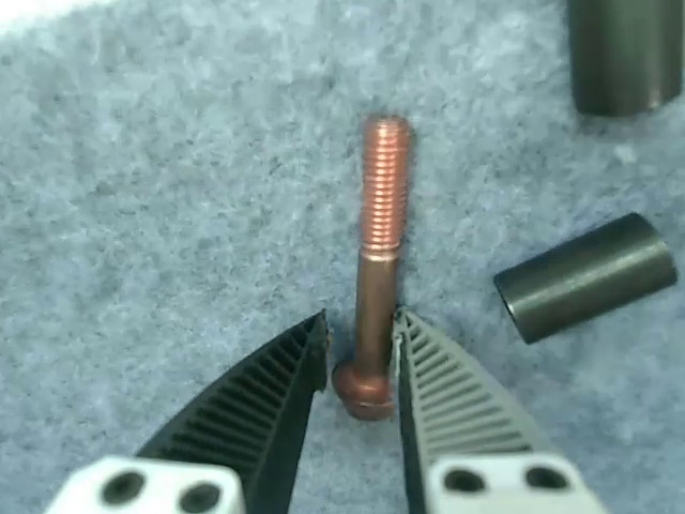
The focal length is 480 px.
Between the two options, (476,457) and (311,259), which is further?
(311,259)

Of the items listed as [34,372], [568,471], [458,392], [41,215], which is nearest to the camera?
[568,471]

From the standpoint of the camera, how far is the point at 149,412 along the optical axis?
14.4 centimetres

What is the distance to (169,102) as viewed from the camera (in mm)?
101

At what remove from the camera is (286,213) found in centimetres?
11.1

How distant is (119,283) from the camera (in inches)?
4.82

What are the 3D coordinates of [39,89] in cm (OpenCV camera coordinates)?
(-6.3, -3.5, 10.1)

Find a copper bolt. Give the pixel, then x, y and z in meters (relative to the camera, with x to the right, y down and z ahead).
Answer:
(376, 247), at (0.008, -0.002, 0.107)

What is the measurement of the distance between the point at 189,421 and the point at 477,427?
52mm

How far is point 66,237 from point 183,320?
34 mm

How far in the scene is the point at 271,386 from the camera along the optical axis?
0.337ft

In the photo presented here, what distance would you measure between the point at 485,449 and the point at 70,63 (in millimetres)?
107

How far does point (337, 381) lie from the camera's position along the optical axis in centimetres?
12.6

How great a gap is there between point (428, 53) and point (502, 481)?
0.249ft

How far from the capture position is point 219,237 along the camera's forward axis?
0.12 m

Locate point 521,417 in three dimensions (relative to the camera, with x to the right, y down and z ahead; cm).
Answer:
(3.1, 2.8, 8.4)

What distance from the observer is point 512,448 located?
7.8cm

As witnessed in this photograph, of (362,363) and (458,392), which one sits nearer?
(458,392)
